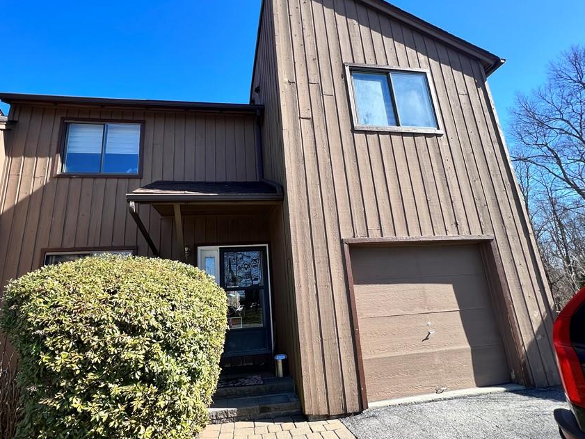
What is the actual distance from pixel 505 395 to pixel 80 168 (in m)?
8.00

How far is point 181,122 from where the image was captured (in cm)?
592

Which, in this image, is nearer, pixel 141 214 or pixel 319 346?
pixel 319 346

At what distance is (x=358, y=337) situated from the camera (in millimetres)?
3660

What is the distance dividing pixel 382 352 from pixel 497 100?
568 centimetres

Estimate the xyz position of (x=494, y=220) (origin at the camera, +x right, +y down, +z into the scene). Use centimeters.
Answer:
(333, 4, 487)

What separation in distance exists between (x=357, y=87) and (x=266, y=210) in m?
2.77

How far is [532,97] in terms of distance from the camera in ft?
49.4

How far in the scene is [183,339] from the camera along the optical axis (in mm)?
2164

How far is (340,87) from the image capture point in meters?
4.96

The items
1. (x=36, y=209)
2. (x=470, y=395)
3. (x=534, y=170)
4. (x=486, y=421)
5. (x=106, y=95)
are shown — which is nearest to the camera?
(x=486, y=421)

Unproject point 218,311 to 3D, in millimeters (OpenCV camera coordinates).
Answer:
(-794, 977, 2808)

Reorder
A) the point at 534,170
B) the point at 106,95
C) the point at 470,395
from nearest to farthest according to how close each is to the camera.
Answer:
the point at 470,395
the point at 106,95
the point at 534,170

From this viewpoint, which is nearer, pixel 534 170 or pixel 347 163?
pixel 347 163

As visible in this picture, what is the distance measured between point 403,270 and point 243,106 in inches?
185

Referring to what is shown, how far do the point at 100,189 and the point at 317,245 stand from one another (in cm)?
435

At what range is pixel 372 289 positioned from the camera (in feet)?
13.4

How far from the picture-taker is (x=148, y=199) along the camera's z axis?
389 cm

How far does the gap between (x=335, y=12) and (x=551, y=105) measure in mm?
14733

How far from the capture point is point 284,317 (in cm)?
438

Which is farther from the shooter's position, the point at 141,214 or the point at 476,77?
the point at 476,77

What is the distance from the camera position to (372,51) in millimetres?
5432

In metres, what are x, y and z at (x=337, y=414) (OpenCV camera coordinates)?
(0.53, 2.42, 3.35)
